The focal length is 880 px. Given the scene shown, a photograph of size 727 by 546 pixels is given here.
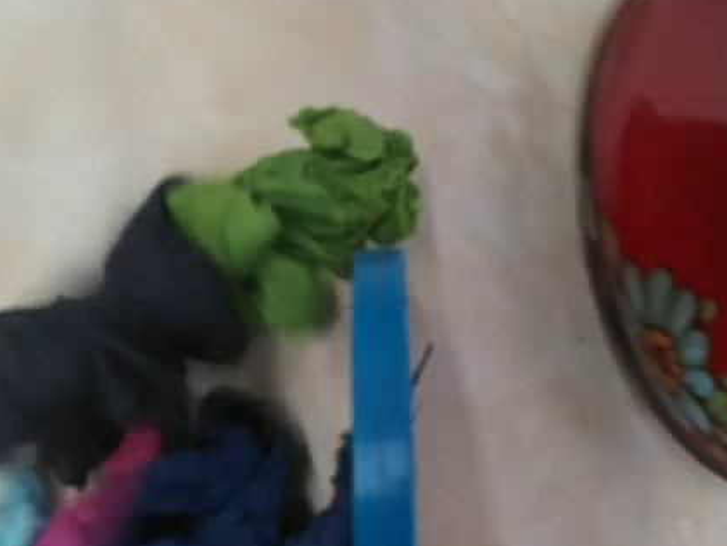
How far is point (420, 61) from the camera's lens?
0.687ft

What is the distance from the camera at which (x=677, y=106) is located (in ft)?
0.783

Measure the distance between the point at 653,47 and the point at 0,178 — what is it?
17.0cm

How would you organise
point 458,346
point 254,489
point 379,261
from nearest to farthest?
point 379,261, point 254,489, point 458,346

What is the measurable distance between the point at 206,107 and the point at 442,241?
6.3 cm

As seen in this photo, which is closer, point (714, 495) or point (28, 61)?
point (28, 61)

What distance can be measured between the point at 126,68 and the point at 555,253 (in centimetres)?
11.4

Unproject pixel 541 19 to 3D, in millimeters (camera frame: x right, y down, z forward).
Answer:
(48, -68, 230)

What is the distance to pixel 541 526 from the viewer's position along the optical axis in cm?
20.9

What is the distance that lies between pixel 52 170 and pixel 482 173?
10.2cm

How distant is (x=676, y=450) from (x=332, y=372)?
10.8 centimetres

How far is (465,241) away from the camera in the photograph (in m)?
0.209

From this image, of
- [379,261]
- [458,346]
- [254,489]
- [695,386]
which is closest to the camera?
[379,261]

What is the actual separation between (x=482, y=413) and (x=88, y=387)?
0.096 m

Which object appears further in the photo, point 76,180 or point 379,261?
point 76,180

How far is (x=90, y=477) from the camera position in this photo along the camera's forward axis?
0.152 metres

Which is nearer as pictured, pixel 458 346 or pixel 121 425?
pixel 121 425

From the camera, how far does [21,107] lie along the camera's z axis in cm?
16.4

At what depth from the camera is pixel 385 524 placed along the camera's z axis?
0.352ft

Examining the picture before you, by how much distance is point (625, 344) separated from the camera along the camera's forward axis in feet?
0.674

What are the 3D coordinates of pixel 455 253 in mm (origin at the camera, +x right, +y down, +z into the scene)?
(22, -5, 207)

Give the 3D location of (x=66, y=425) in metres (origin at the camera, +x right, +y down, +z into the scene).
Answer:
(-0.052, 0.026, 0.147)

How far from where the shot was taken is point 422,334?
0.657 ft
